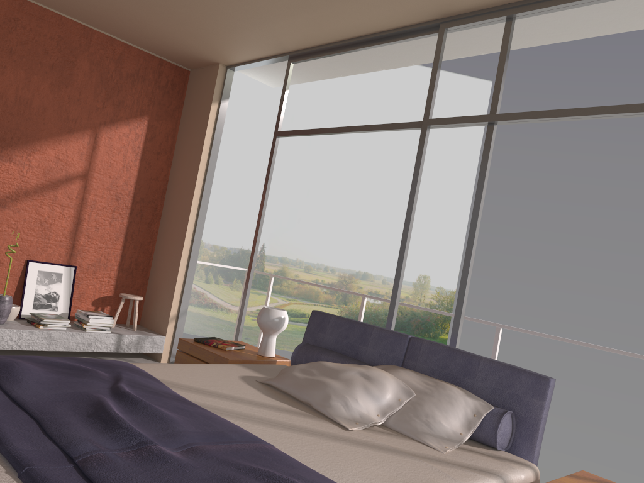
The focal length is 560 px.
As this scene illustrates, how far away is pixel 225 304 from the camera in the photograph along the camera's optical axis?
884 inches

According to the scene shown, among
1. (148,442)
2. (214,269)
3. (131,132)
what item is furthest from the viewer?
(214,269)

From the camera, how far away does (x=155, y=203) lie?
610 centimetres

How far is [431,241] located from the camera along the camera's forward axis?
76.5 feet

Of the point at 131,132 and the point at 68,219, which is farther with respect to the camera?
the point at 131,132

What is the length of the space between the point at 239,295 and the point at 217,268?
1.39m

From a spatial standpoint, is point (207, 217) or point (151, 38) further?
point (207, 217)

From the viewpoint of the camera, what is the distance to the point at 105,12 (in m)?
5.03

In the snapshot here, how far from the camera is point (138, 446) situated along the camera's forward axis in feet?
5.61

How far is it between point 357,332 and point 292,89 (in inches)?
813

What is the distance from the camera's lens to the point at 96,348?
17.1 ft

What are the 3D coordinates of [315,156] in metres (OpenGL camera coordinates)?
(-0.27, 3.51, -22.97)

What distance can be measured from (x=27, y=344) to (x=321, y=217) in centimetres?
1841

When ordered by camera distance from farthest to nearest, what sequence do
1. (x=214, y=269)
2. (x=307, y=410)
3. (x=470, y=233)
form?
(x=214, y=269) > (x=470, y=233) > (x=307, y=410)

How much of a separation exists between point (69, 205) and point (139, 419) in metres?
4.05

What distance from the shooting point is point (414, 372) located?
297 centimetres

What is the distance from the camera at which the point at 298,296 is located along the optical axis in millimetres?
22728

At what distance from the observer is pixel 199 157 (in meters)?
5.81

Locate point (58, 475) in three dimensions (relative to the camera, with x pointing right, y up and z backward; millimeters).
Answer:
(-695, -618, -1472)

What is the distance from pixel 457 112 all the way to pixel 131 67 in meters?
19.7

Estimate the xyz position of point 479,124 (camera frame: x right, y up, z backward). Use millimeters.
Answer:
(1039, 773, -3677)

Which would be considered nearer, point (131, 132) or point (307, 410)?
point (307, 410)

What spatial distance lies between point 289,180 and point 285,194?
0.60m
